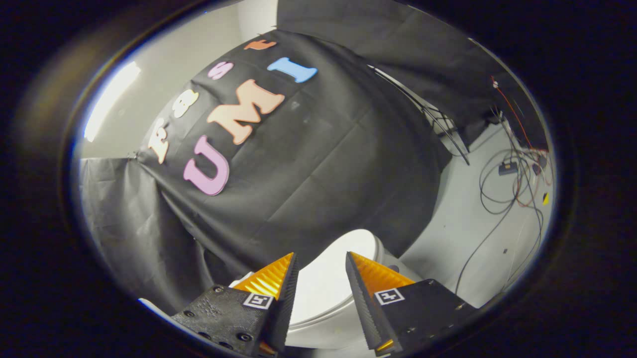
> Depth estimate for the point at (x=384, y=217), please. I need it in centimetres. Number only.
65.1
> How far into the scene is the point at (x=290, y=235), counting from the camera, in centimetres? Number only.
65.9
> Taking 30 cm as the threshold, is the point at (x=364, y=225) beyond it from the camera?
yes
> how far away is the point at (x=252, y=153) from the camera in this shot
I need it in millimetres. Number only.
651
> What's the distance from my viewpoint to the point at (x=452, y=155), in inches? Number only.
28.9
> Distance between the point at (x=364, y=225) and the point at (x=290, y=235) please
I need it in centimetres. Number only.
32.3
